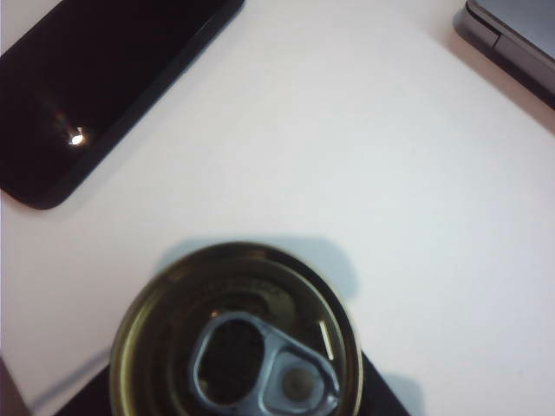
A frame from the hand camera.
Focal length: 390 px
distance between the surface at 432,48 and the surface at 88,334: 21.4 centimetres
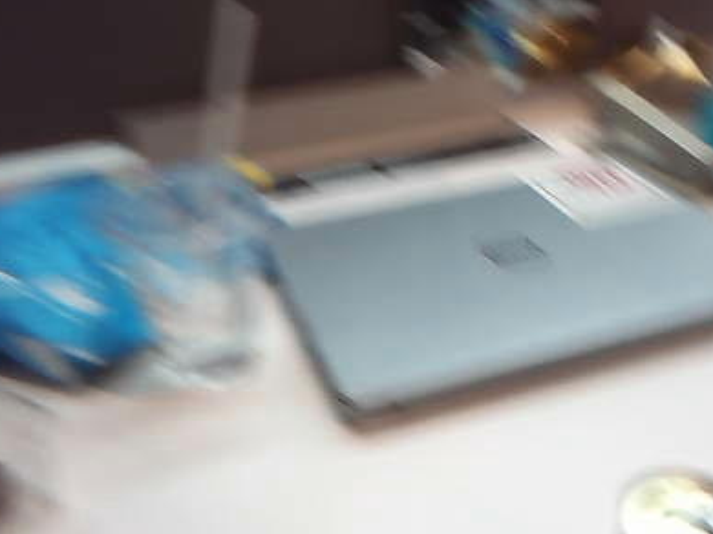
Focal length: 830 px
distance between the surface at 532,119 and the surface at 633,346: 40.7 centimetres
